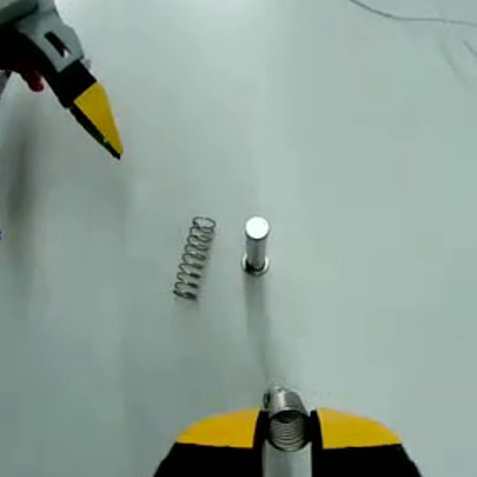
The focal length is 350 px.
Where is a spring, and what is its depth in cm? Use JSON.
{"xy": [204, 225], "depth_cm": 22.9}
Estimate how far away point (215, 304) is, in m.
0.21
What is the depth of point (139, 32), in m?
0.30
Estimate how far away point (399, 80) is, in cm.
30.5
